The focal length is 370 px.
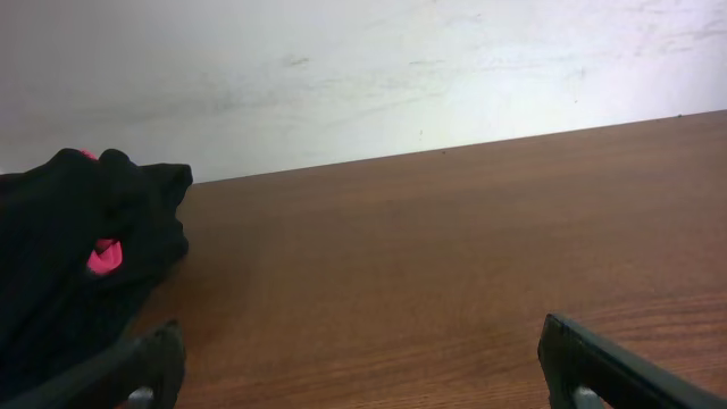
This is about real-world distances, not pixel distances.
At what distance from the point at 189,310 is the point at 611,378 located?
365mm

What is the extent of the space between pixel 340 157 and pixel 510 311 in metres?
0.390

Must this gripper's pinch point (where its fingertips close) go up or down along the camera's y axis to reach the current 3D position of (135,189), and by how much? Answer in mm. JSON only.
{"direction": "up", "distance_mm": 49}

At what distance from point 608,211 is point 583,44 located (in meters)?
0.301

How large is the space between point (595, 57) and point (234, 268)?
616 mm

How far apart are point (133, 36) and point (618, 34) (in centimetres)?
71.3

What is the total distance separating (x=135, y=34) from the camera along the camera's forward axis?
50.3 centimetres

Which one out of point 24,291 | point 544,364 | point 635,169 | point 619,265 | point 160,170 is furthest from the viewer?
point 635,169

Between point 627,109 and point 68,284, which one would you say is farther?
point 627,109

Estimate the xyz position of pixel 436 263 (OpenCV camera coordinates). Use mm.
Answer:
(73, 59, 376)

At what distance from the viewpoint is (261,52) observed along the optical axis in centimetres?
52.8

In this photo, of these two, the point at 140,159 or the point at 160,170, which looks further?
the point at 140,159

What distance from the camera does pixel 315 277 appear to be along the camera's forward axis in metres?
0.377

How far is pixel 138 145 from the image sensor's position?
58.0cm

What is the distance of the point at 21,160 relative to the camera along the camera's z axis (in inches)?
22.63

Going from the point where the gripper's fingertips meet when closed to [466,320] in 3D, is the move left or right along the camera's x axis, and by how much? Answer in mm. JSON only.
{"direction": "right", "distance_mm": 86}

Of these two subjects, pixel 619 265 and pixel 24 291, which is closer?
pixel 24 291

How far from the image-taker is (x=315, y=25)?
517mm

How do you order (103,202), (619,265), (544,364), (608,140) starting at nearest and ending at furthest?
(544,364)
(103,202)
(619,265)
(608,140)

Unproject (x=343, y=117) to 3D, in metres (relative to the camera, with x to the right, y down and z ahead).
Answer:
(-0.033, -0.139, 0.587)

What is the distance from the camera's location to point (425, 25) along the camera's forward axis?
53.0cm

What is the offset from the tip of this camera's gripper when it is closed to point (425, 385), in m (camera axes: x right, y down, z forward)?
(0.044, 0.095, 0.167)

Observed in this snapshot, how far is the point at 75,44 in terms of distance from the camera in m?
0.503

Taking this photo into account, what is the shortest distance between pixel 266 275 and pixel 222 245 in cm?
9.5

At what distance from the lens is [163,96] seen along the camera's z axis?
54.6 centimetres

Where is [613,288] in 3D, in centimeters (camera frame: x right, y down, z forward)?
(21.9, 7.3, 32.0)

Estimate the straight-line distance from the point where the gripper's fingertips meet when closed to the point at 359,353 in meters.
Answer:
0.213
